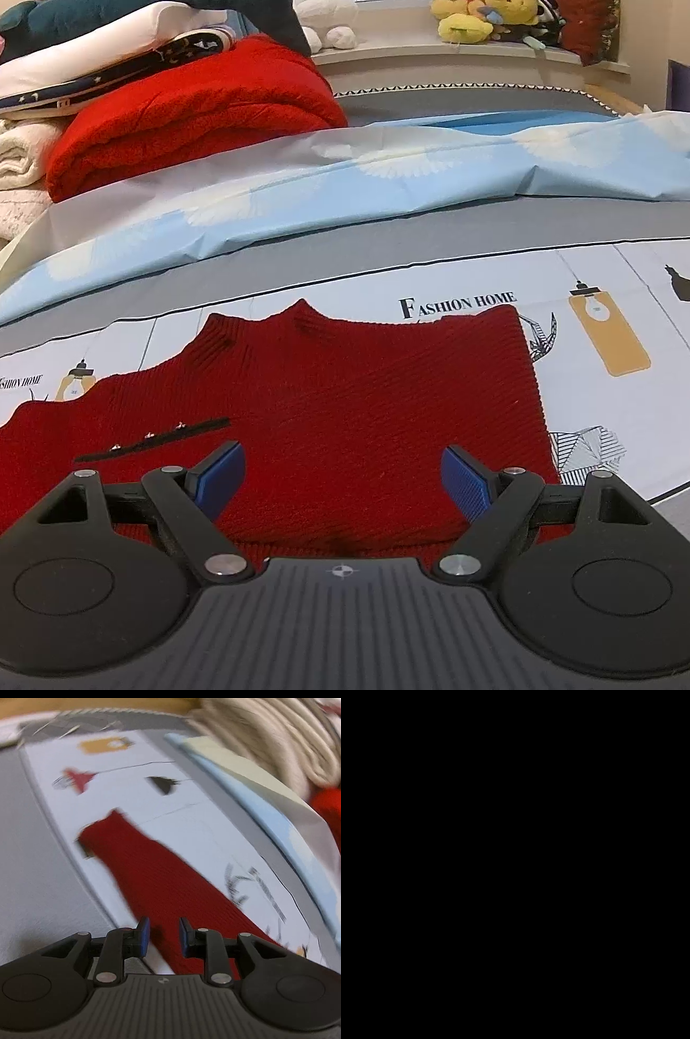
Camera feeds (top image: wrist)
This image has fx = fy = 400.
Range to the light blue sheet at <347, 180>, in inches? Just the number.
22.5

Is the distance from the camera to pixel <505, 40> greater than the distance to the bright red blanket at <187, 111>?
Yes

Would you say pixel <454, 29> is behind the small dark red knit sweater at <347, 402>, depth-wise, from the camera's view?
Yes

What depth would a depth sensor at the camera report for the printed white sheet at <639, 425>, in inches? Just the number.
10.8

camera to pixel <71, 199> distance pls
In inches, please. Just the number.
21.2

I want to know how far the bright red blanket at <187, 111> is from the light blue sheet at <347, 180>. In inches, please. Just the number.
10.9

